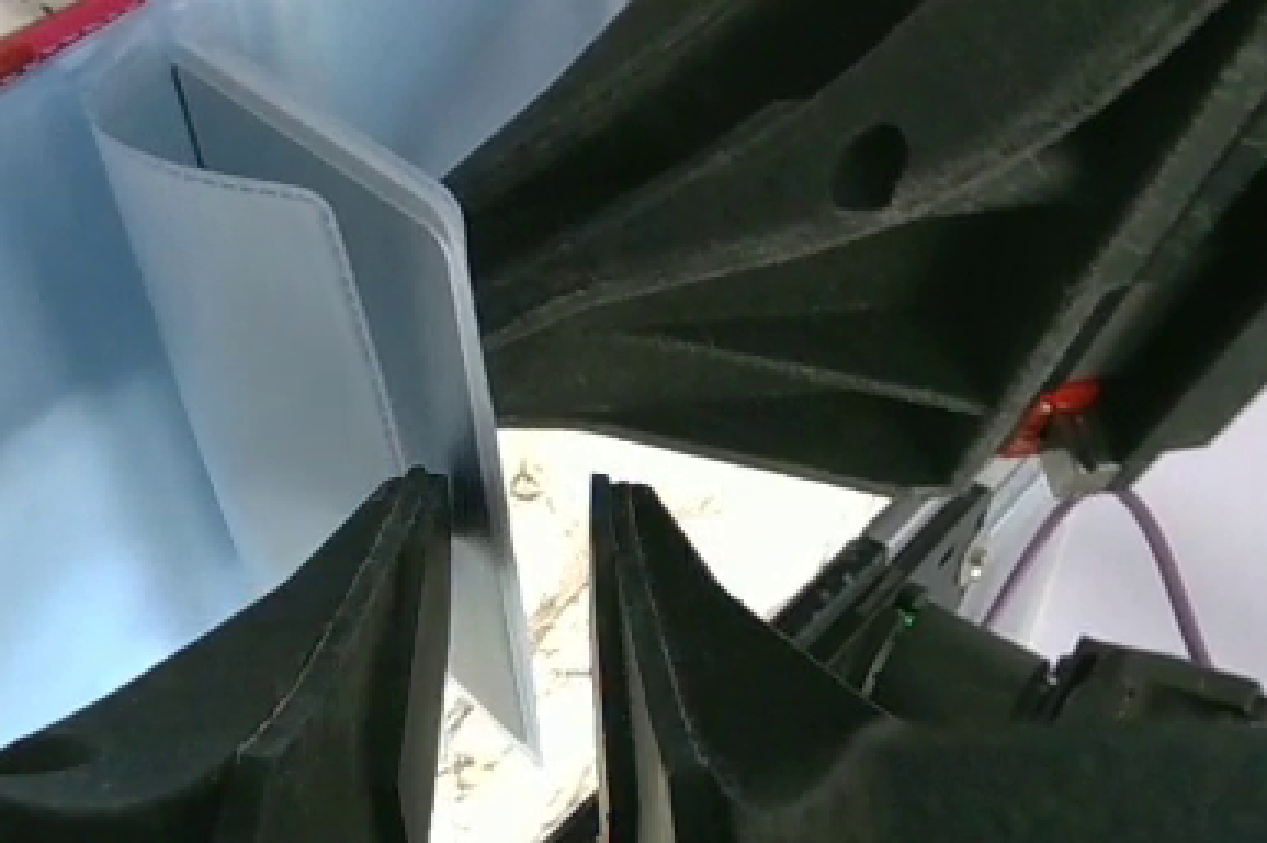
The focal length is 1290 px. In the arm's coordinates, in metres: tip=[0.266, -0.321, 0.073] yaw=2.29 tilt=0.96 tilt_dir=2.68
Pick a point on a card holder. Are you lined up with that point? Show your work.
Card holder: pixel (57, 377)
Where the gripper would land if lowered straight down: (518, 508)
Error right in the image ~ -0.026 m
Error up in the image ~ 0.012 m
Image right, in the arm's axes = (cos(yaw), sin(yaw)) = (cos(2.29), sin(2.29)) = (-0.659, 0.752)
Image up, in the arm's axes = (-sin(yaw), cos(yaw)) = (-0.752, -0.659)
Move = error right * image right + error up * image up = -0.026 * (-0.659, 0.752) + 0.012 * (-0.752, -0.659) = (0.008, -0.027) m
Target = tip + move = (0.266, -0.321) + (0.008, -0.027) = (0.274, -0.348) m
Distance to move = sqrt(0.008**2 + (-0.027)**2) = 0.028 m
Lined up (within 0.02 m)? 0.028 >= 0.02, so no
